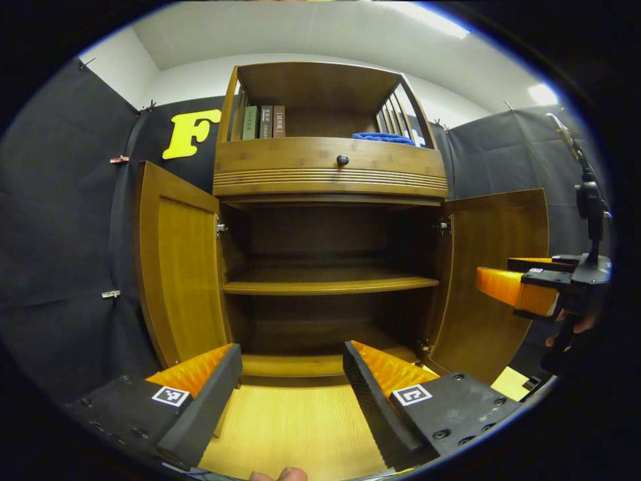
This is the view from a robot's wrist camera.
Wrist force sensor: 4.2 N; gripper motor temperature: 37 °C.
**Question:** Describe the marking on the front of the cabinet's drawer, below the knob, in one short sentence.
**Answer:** Horizontal grooves run along the lower part of the drawer front.

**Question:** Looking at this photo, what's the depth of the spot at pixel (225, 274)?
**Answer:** It's roughly 18.9in from the lens.

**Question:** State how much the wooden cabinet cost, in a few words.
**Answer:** Can't tell from the photo.

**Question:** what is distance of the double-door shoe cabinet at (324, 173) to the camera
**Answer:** Estimated at 17.6in.

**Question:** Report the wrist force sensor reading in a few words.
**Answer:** It reads 4.2 N.

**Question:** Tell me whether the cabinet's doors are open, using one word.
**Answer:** Yes.

